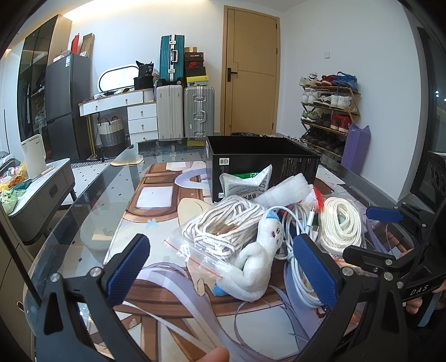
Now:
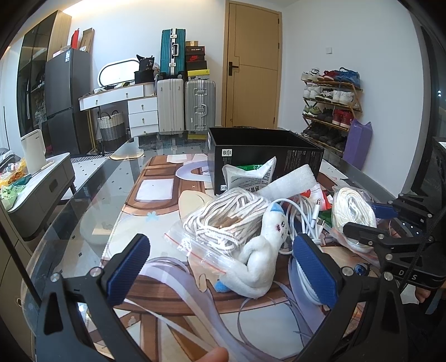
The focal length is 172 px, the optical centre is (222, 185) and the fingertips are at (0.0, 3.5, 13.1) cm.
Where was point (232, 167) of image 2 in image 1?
[229, 176]
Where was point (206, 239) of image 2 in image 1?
[203, 245]
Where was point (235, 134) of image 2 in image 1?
[232, 142]
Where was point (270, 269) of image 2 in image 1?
[265, 274]
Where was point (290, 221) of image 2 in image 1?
[286, 227]
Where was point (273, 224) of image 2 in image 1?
[268, 230]
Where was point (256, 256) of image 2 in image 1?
[252, 261]
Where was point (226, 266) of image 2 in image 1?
[223, 271]
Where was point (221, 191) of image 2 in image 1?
[218, 198]
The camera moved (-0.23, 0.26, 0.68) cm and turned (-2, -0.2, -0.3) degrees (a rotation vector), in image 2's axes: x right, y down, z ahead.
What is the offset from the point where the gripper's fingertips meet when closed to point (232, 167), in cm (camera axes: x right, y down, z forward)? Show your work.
In image 1: (229, 176)
Lens distortion: small
With the camera's turn undone = (229, 176) rotated by (2, 0.2, 0.3) degrees = (230, 170)
Disparity in y = 170 - 167 = 3 px, too small to triangulate
Estimated depth ≈ 20.6 cm
Right of the camera = (x - centre x) × depth / focal length = (232 - 222) × 20.6 / 172 = 1.2 cm
Down from the camera = (y - centre y) × depth / focal length = (167 - 185) × 20.6 / 172 = -2.2 cm
From the fingertips = (right, down, depth) - fingertips = (1.2, -2.2, 20.6) - (0.0, 3.5, 13.1) = (1.2, -5.7, 7.5) cm
Between the fingers? no
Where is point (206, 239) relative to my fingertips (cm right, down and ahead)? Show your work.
In image 1: (203, 245)
Lens distortion: small
With the camera's turn undone = (203, 245) rotated by (2, 0.2, 0.3) degrees = (204, 238)
Disparity in x = 204 - 206 = -2 px, too small to triangulate
Estimated depth ≈ 14.1 cm
Right of the camera ≈ -1.4 cm
Down from the camera ≈ 4.6 cm
From the fingertips = (right, down, depth) - fingertips = (-1.4, 4.6, 14.1) - (0.0, 3.5, 13.1) = (-1.4, 1.1, 1.0) cm
Between the fingers? maybe
